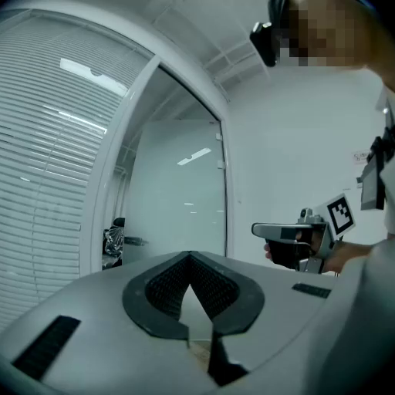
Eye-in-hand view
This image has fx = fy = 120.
From where this photo was taken, how far away is the spot at (243, 127) in inches?
49.3in
From where this photo was taken, how far away is the spot at (227, 180) in inches?
39.6in
From where this photo was taken, how far away is the spot at (244, 183) in inches?
45.7in
From where this photo was taken, how far away is the spot at (101, 118) in inches?
10.8in
From where this photo was taken, how far away is the spot at (125, 107) in inches?
13.4in
From where this photo was taken, how far away is the spot at (105, 195) in inches?
11.1in
Camera-to-spot at (282, 177) range in inches?
36.9in
what's the real distance the spot at (105, 195) to the spot at (227, 180)
(Unit: inches)
35.9in
